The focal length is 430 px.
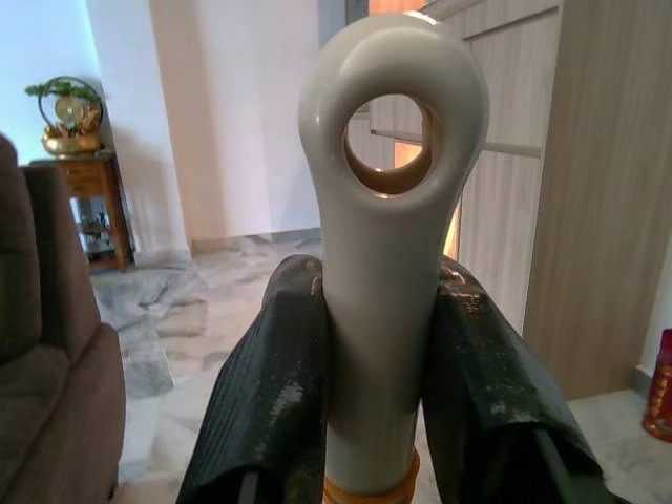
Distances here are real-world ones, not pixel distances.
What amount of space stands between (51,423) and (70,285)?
0.26 metres

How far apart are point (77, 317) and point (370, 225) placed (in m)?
0.95

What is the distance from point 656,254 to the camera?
118.7cm

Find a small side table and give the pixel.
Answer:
[78, 179]

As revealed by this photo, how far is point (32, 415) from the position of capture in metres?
0.78

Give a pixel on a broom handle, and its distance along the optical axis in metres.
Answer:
[392,211], 0.063 metres

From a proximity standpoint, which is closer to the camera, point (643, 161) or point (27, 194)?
point (27, 194)

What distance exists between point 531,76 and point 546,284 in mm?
527

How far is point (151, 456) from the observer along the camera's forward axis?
114.0cm

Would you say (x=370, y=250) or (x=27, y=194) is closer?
(x=370, y=250)

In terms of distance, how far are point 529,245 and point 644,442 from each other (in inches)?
24.41

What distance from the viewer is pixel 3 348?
2.568 ft

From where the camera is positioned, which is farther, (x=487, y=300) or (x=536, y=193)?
(x=536, y=193)

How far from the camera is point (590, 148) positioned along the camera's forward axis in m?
1.02

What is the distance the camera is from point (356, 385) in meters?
0.08

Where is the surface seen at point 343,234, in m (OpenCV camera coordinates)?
(0.001, -0.003, 0.066)

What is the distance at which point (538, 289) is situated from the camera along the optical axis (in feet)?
3.68

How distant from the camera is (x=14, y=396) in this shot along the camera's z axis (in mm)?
782

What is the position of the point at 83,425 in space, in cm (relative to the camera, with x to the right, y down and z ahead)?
(-50.4, 34.2, 83.1)
